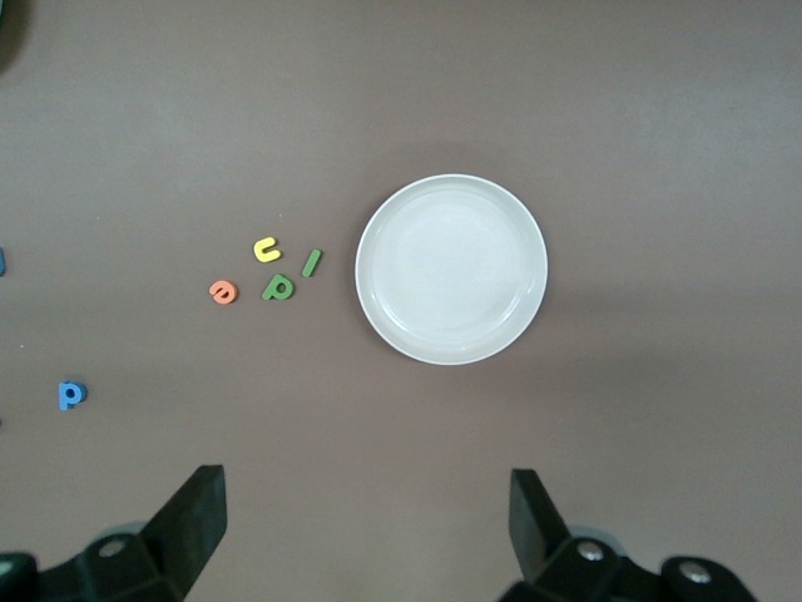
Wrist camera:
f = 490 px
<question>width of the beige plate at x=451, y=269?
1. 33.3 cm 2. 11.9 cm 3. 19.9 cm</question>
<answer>3</answer>
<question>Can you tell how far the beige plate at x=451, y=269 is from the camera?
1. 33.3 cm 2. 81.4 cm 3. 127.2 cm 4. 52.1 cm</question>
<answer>4</answer>
